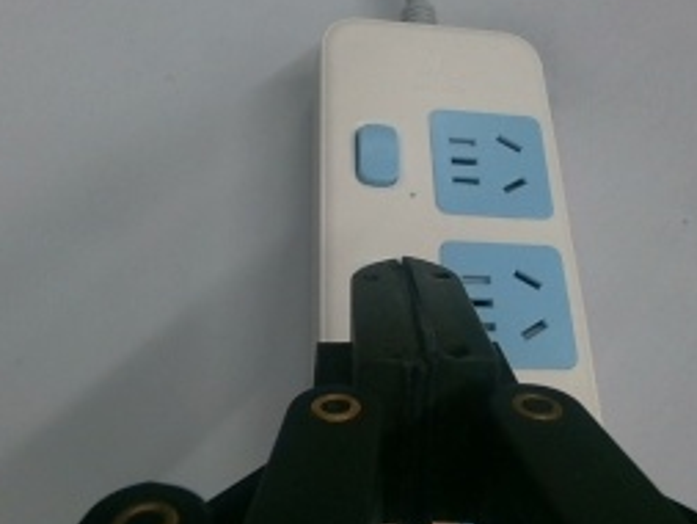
Query: What distance separates pixel x=491, y=84 from the camera? No need to be exact. Say it as you would aloud.
Result: Eighteen centimetres.
Query: How far away from the viewer does the small blue rocker switch @ x=376, y=155 sit? No need to be exact. Say it as you would aloud.
Result: Seventeen centimetres.
Query: Camera distance of pixel x=31, y=335? No need to be exact. Say it as you would aloud.
Result: Sixteen centimetres.
Query: How far do you reckon the small blue rocker switch @ x=376, y=155 is from pixel x=491, y=84? No need to be exact. Say it as you would aloud.
Result: Five centimetres.
Query: Range to pixel x=235, y=472? No need to be exact. Say it as you would aloud.
Result: Sixteen centimetres.
Query: Give the depth of pixel x=403, y=470 relative to the camera. No need to be exact. Say it as you would aloud.
Result: Eight centimetres.
Query: Estimate the distance from the camera to pixel x=425, y=9. No need to be exact. Say it as you would aloud.
Result: Twenty centimetres.
Query: What's the camera's distance to pixel x=508, y=384? No need to be exact. Say it as you would aloud.
Result: Eight centimetres.
